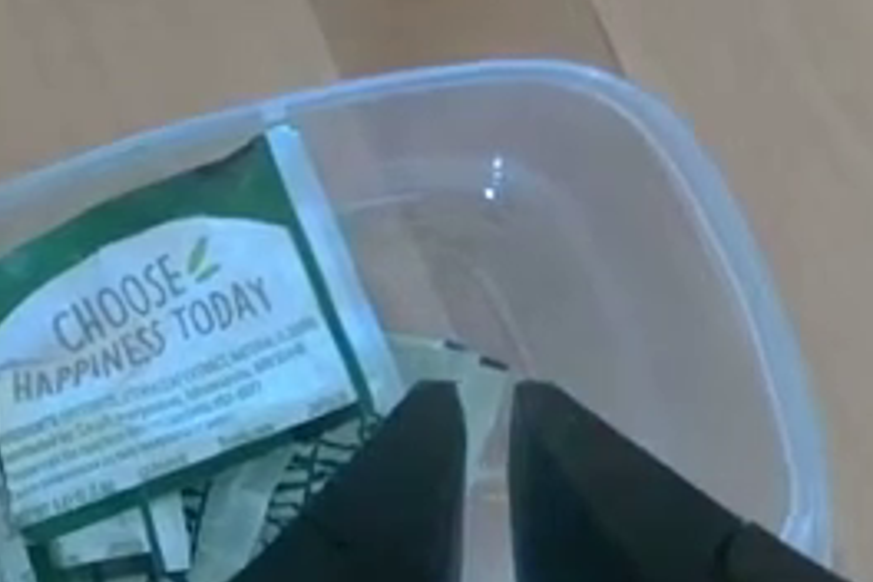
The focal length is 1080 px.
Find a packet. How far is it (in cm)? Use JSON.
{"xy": [166, 332], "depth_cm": 14.0}
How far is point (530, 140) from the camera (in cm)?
19.2
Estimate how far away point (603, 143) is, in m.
0.19
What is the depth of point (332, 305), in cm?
14.3
